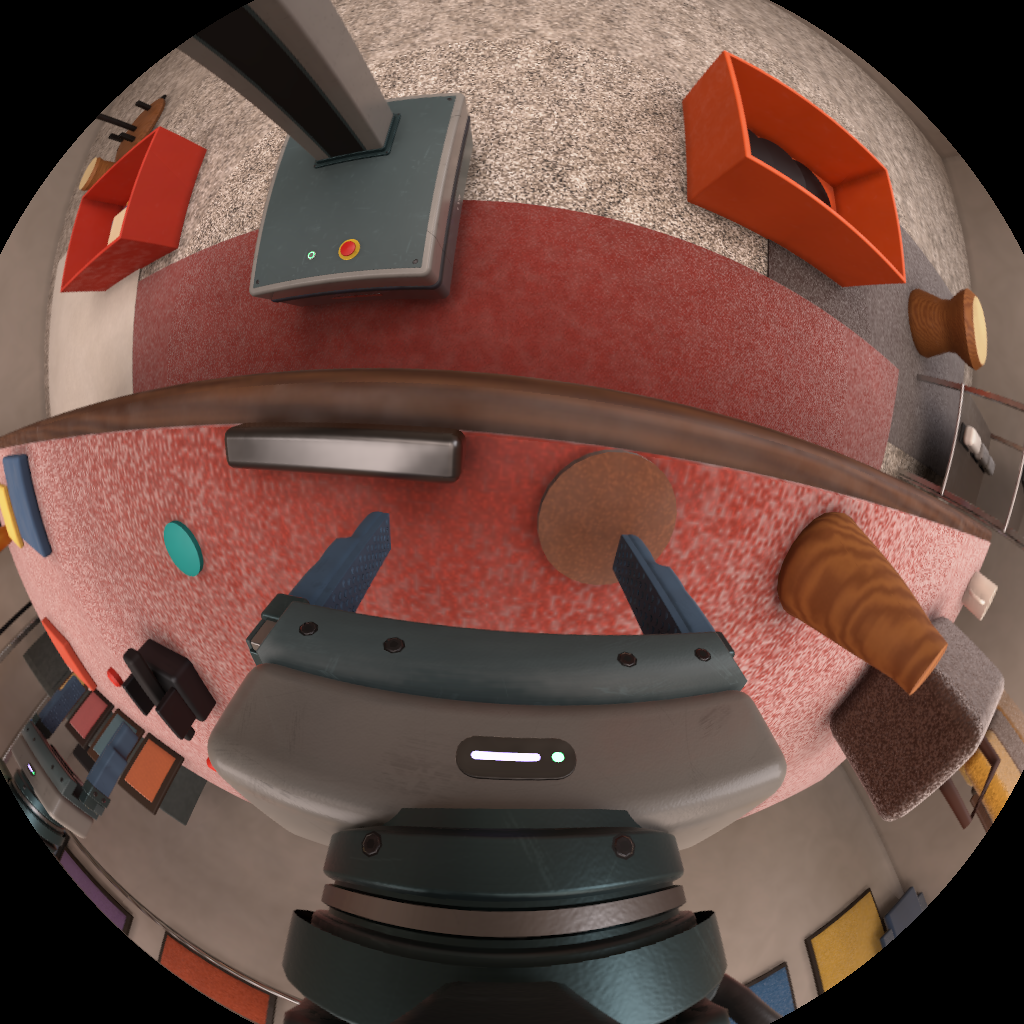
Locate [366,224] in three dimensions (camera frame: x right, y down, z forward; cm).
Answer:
(-28.6, -56.5, 47.0)

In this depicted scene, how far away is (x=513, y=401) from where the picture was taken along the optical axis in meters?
0.17

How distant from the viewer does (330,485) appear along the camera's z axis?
17.7 centimetres

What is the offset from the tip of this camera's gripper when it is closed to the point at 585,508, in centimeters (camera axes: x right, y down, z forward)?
(4.2, -1.6, 1.5)

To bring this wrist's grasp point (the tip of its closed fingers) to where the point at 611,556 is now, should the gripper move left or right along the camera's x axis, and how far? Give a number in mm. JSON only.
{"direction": "right", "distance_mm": 60}

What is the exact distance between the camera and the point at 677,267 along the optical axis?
2.314ft

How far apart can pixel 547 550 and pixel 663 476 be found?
75 millimetres

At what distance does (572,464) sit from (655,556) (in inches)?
3.02

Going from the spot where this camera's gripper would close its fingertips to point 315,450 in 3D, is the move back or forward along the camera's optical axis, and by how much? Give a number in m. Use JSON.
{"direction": "back", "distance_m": 0.018}

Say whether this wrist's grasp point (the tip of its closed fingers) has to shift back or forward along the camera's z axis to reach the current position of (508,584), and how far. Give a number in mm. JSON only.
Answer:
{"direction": "forward", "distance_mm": 40}

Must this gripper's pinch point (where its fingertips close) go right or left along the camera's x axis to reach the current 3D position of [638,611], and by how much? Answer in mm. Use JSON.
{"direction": "right", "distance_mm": 55}

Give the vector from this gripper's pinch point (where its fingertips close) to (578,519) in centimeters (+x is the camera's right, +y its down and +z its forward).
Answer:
(3.9, -1.0, 1.8)

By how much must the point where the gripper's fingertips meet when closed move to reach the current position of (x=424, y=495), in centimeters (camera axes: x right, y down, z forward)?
(-4.3, -2.3, 1.8)

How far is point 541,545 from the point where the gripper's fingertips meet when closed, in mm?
31

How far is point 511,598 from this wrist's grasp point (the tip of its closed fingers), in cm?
5.9

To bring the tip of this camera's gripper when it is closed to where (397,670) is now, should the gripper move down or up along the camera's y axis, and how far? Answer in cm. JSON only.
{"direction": "down", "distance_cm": 1.6}

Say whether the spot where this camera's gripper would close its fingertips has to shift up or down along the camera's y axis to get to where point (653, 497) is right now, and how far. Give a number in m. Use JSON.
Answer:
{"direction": "up", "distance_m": 0.022}

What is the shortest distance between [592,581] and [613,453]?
0.08 metres

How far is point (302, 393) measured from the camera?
0.16 metres

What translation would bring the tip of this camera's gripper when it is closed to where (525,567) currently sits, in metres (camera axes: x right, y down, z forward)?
(0.011, 0.018, 0.036)
